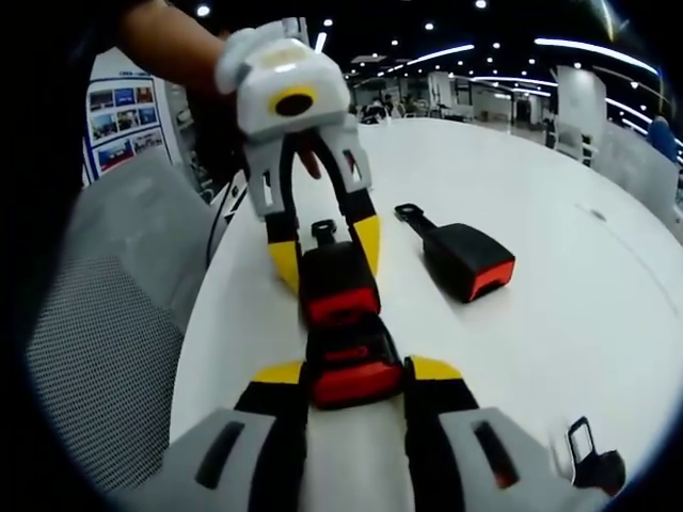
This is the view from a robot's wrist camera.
If I'm looking through this camera, how far away is the surface at (348, 206)? Give it in centimeters. Reply in plain English. Answer: The surface at (348, 206) sits 17 centimetres from the camera.
Estimate the distance that separates the surface at (395, 370) and the surface at (424, 84). Give it in centimeters. Reply in plain English. Answer: Straight-line distance, the surface at (395, 370) to the surface at (424, 84): 607 centimetres.
Is the surface at (395, 370) out past 5 centimetres from the camera? Answer: Yes
From this vantage point, how far off is the surface at (383, 361)? Give it in centimeters. Reply in plain English. Answer: The surface at (383, 361) lies at roughly 10 centimetres from the camera.
does the surface at (282, 154) exceed 7 centimetres in distance from the camera Answer: Yes
How far does the camera sit from the surface at (424, 84)? Give it in centimeters. Reply in plain English. Answer: The surface at (424, 84) has a depth from the camera of 397 centimetres.
